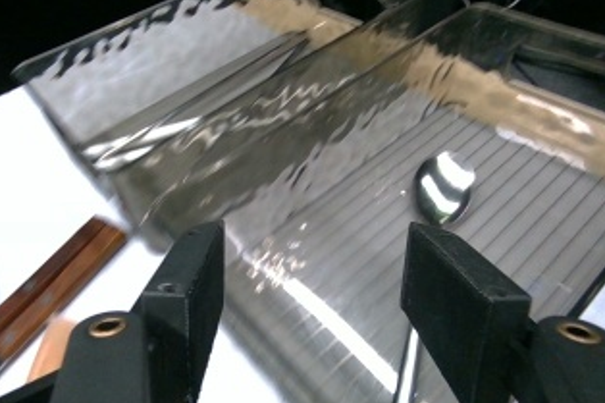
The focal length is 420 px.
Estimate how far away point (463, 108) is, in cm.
32.1
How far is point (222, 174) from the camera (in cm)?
22.9
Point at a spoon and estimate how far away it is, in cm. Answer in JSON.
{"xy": [446, 176], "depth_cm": 24.9}
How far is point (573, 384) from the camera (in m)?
0.053
